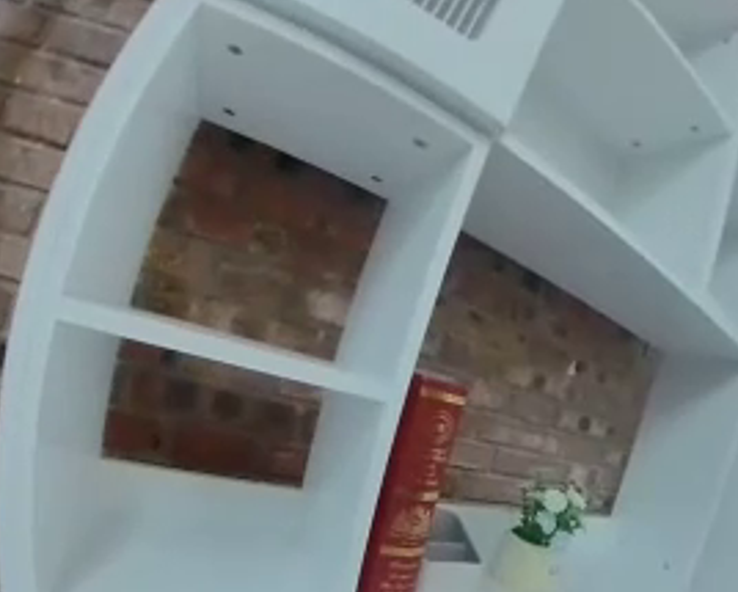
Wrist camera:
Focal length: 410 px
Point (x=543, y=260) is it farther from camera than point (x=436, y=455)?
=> Yes.
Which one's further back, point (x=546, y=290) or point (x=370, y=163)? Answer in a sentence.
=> Ranking point (x=546, y=290) and point (x=370, y=163) by depth, the farther comes out as point (x=546, y=290).
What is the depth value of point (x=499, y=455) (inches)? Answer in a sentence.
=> The estimated depth of point (x=499, y=455) from the camera is 28.3 inches.
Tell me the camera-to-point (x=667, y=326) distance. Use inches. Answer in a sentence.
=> From the viewpoint of this photo, point (x=667, y=326) is 24.6 inches away.
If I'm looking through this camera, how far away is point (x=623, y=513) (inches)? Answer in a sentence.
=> The distance from the camera to point (x=623, y=513) is 27.5 inches.
